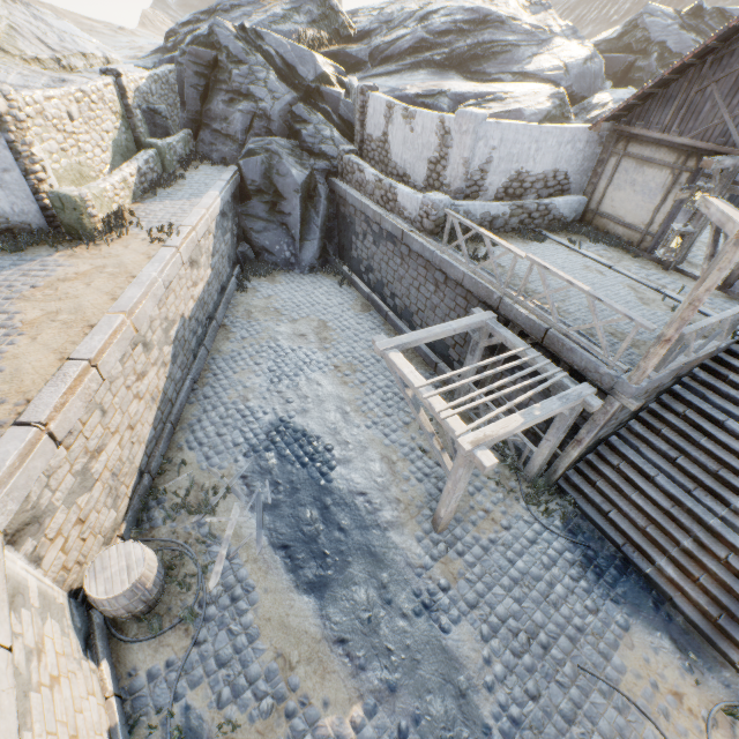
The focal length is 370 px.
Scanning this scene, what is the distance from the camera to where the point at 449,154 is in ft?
36.1

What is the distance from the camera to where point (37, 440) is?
525 cm

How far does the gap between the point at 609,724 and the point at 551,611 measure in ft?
5.21

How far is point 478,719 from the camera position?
580cm

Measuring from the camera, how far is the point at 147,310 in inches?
320

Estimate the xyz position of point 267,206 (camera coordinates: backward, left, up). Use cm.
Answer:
(-1552, 429, 686)

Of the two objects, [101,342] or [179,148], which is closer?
[101,342]

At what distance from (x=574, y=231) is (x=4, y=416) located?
1529 centimetres

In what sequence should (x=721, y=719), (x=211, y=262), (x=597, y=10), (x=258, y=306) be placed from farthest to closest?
1. (x=597, y=10)
2. (x=258, y=306)
3. (x=211, y=262)
4. (x=721, y=719)

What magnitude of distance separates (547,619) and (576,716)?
1.32 meters

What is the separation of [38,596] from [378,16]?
30.8 meters

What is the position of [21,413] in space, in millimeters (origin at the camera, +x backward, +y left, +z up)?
(-5406, 5094, -650)

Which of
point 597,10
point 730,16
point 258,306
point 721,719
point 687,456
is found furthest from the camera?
point 597,10

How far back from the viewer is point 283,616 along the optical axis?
21.9ft

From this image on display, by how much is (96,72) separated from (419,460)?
70.7ft

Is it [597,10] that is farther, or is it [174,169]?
[597,10]

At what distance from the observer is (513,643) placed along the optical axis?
21.6ft

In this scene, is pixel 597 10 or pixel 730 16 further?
pixel 597 10

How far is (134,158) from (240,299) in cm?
572

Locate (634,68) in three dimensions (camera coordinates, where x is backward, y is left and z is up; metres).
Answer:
(-22.84, -16.38, 18.60)

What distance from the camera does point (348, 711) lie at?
577 cm

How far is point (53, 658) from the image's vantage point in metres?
4.68

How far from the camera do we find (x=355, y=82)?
56.3 feet
